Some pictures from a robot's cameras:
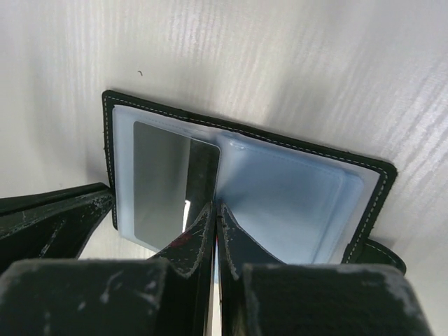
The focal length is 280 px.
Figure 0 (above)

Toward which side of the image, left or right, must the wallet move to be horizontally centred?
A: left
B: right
A
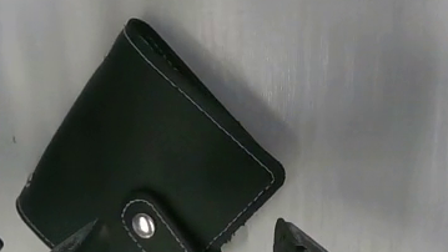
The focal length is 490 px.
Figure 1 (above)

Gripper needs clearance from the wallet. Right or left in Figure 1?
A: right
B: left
A
